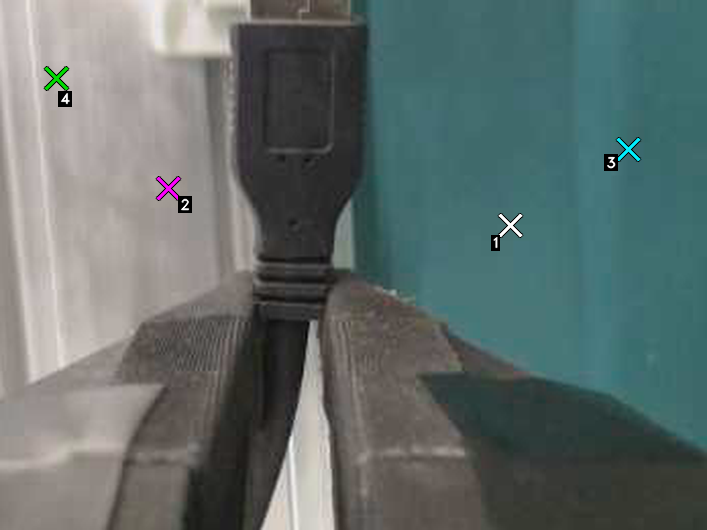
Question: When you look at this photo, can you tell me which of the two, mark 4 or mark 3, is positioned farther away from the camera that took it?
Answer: mark 3

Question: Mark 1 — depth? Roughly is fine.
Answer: 21 cm

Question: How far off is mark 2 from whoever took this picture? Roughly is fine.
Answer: 19 cm

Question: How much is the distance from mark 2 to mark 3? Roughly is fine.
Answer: 8 cm

